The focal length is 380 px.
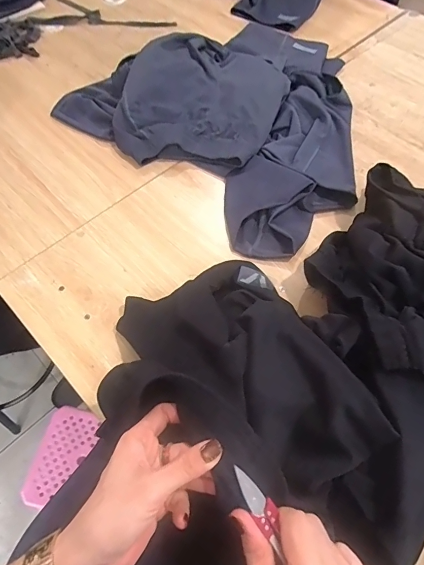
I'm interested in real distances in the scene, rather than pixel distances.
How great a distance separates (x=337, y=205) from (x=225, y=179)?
19.8cm

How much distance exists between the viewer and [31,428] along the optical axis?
1185mm

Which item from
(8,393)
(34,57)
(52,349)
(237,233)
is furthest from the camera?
(8,393)

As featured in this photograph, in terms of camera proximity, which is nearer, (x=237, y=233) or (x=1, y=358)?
(x=237, y=233)

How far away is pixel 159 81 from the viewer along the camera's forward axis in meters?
0.688

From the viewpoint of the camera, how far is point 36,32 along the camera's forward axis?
908 millimetres

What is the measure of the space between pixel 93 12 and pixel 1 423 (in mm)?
1197

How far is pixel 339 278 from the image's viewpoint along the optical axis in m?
0.510

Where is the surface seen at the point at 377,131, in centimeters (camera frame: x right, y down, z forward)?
(32.0, -29.3, 73.6)

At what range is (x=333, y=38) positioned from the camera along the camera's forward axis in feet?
2.968

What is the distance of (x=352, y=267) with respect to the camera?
1.682 feet

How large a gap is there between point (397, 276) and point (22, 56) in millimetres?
925

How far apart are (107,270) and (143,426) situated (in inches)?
12.68

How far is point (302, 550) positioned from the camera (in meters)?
0.247

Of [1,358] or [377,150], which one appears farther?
[1,358]

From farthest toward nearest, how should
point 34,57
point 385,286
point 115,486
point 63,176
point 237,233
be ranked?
1. point 34,57
2. point 63,176
3. point 237,233
4. point 385,286
5. point 115,486

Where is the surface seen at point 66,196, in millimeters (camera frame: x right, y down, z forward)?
(-254, -150, 666)

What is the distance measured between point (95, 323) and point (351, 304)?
348 mm

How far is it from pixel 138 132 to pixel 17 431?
1.000 meters

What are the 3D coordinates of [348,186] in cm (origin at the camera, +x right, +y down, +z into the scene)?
(23.8, -16.6, 66.2)

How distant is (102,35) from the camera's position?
0.924 m

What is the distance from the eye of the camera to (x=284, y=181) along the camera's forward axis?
2.031 ft

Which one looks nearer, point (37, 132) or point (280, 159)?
point (280, 159)
